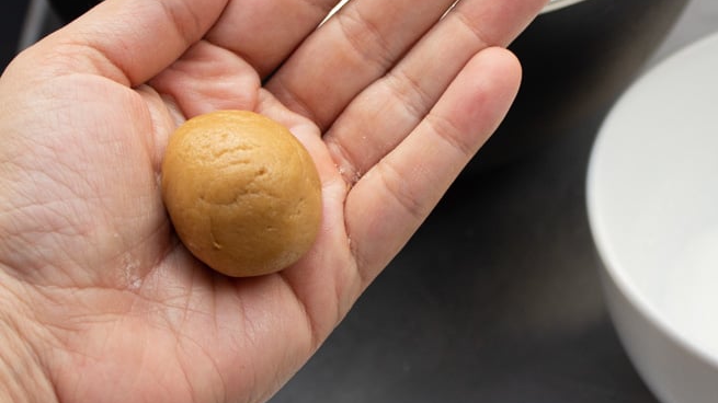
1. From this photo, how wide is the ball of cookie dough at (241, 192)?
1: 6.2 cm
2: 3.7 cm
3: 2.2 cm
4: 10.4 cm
2
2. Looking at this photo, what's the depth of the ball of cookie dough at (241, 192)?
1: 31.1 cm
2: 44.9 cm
2
